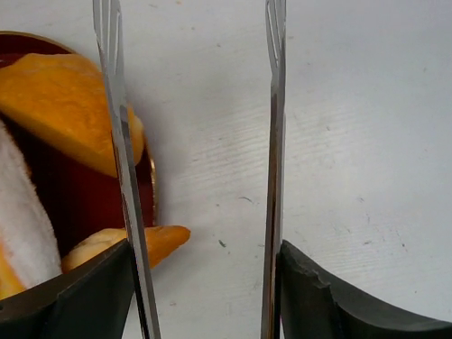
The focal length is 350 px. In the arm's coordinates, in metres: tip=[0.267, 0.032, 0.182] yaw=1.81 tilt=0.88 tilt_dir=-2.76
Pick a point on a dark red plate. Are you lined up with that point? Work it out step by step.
Dark red plate: at (103, 193)
Going straight down, the gripper lands at: (246, 221)
Error right in the image: about -0.133 m
Error up in the image: about 0.025 m
Image right, in the arm's axes = (cos(yaw), sin(yaw)) = (cos(1.81), sin(1.81)) = (-0.237, 0.972)
Image up, in the arm's axes = (-sin(yaw), cos(yaw)) = (-0.972, -0.237)
Move = error right * image right + error up * image up = -0.133 * (-0.237, 0.972) + 0.025 * (-0.972, -0.237) = (0.007, -0.135) m
Target = tip + move = (0.267, 0.032) + (0.007, -0.135) = (0.274, -0.103) m
Length of the move = sqrt(0.007^2 + (-0.135)^2) = 0.135 m
Lined up (within 0.02 m)? 0.135 >= 0.02, so no
